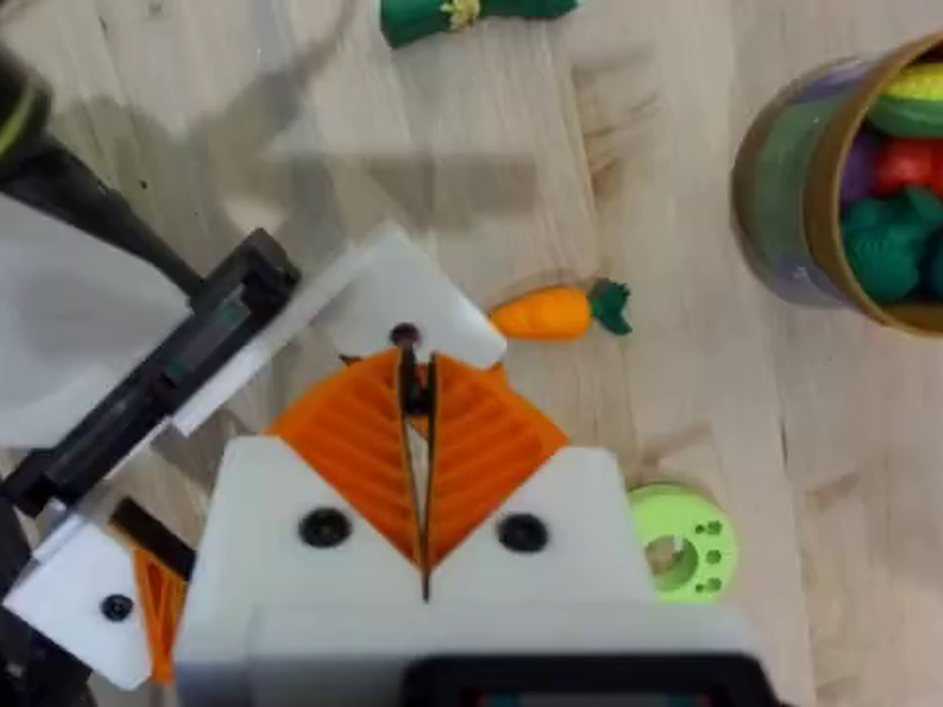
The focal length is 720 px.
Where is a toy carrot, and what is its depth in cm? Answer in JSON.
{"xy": [556, 313], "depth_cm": 38.3}
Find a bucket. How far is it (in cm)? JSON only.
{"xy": [796, 146], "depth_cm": 34.4}
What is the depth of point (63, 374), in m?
0.18
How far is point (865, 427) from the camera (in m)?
0.45
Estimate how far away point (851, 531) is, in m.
0.46
